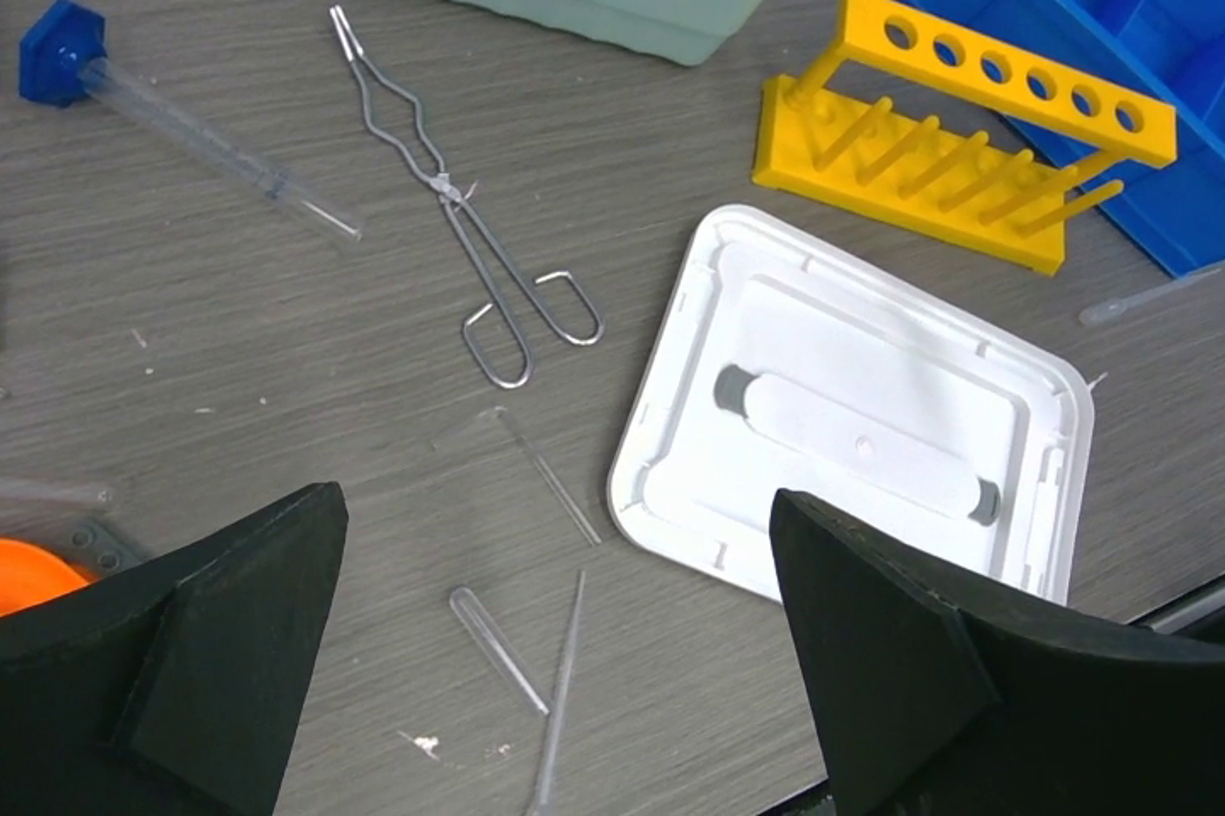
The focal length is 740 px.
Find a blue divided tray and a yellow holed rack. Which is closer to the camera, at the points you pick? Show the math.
Blue divided tray: at (1196, 51), depth ≈ 58.2 cm
Yellow holed rack: at (921, 177), depth ≈ 47.1 cm
Comparison: 47.1 < 58.2
Closer: yellow holed rack
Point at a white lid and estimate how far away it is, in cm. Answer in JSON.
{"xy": [890, 408], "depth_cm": 46.0}
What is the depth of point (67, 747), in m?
0.067
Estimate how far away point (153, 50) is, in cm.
39.6
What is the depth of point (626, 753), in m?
0.379
